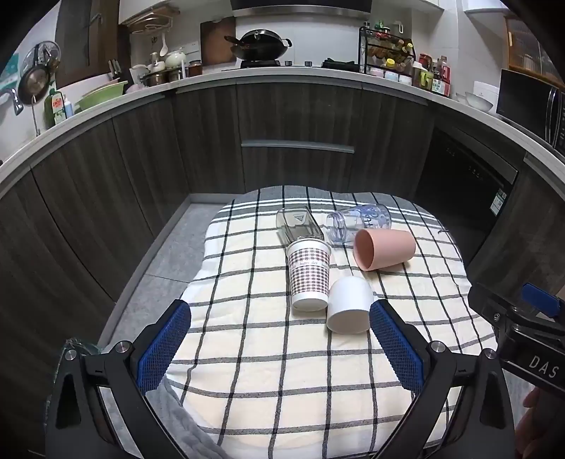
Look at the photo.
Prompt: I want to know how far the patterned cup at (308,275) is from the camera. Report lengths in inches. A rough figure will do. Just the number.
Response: 12

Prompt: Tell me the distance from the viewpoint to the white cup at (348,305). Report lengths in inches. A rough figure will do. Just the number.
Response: 10

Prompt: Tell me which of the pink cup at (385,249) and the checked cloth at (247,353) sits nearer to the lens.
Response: checked cloth

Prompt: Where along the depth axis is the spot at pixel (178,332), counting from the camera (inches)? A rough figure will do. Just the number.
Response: 3

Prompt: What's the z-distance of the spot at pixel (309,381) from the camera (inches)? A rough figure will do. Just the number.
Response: 9

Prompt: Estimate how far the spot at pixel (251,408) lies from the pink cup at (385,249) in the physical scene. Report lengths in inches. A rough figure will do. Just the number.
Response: 12

